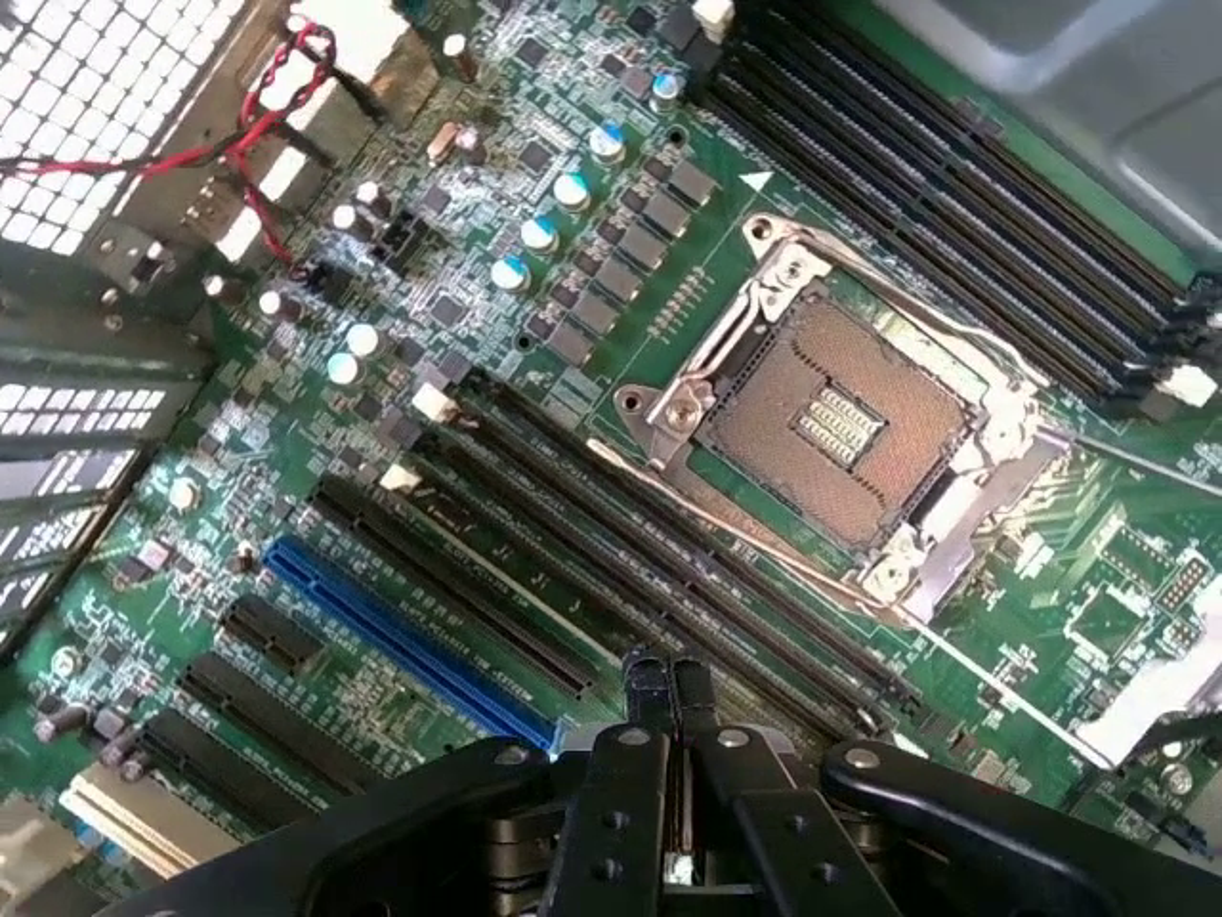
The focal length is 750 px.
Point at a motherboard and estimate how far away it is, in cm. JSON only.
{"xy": [625, 358], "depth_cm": 19.8}
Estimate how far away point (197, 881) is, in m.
0.07
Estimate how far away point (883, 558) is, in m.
0.20
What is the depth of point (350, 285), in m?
0.20
